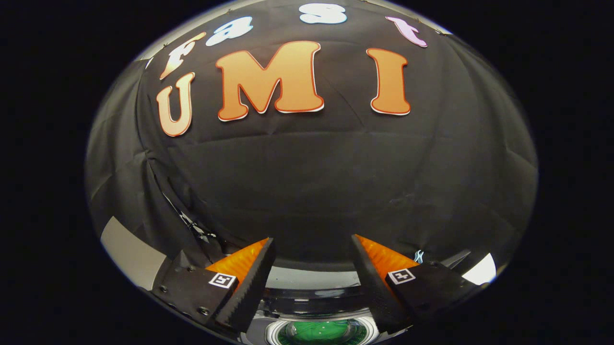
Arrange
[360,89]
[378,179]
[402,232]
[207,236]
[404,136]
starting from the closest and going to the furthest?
[360,89], [404,136], [378,179], [402,232], [207,236]

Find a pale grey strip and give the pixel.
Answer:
(129, 251)

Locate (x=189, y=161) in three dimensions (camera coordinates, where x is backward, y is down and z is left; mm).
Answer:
(-629, -102, 626)

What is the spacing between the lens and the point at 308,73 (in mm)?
391

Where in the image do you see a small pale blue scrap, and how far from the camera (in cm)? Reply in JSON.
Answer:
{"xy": [419, 256], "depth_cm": 90.0}

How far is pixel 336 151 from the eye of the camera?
531mm

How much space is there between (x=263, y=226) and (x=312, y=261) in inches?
20.39

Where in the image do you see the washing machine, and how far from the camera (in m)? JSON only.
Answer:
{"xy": [314, 278], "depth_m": 0.989}

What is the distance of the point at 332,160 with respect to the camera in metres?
0.551

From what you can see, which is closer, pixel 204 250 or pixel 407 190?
pixel 407 190

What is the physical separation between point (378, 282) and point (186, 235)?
3.996 ft

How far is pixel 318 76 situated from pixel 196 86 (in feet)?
1.712

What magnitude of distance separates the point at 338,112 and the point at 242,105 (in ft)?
1.097

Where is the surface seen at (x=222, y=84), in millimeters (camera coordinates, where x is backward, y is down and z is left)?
(-415, -410, 331)

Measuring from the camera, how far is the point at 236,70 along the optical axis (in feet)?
1.270

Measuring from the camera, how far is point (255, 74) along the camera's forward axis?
15.71 inches

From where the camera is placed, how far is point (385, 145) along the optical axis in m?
0.511

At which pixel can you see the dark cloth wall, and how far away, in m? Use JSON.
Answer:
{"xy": [316, 181], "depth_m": 0.603}

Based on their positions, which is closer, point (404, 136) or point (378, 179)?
point (404, 136)

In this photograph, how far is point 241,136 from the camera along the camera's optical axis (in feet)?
1.726

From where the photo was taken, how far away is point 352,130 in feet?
1.604
